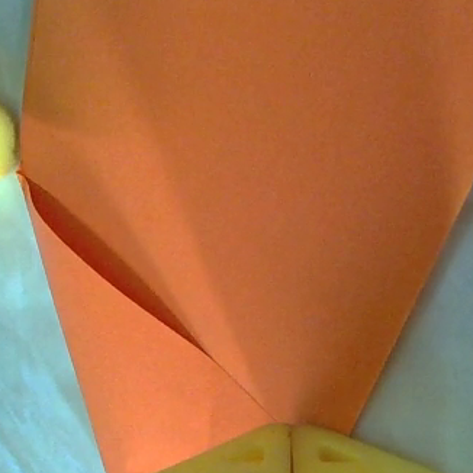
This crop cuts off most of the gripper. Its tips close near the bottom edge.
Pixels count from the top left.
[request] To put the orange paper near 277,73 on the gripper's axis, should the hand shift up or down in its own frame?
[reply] Up
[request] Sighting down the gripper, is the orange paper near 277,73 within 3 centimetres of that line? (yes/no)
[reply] No
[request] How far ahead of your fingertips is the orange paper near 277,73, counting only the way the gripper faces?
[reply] Around 13 millimetres
